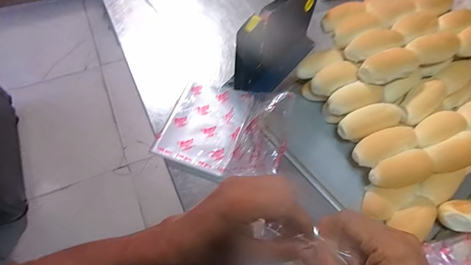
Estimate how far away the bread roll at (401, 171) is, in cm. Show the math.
Edges: (368, 179), (432, 160)
True span: about 9.6 cm
Span in pixels = sqrt((432 - 368)^2 + (179 - 160)^2) = 67 px
Focal length: about 300 px
Distance from the camera = focal length * true span / span in pixels = 300 * 9.6 / 67 = 43.0 cm
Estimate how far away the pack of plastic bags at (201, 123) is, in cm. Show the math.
Edges: (226, 87), (195, 168)
True span: about 14.4 cm
Span in pixels = sqrt((226 - 195)^2 + (168 - 87)^2) = 87 px
Distance from the camera = focal length * true span / span in pixels = 300 * 14.4 / 87 = 49.7 cm
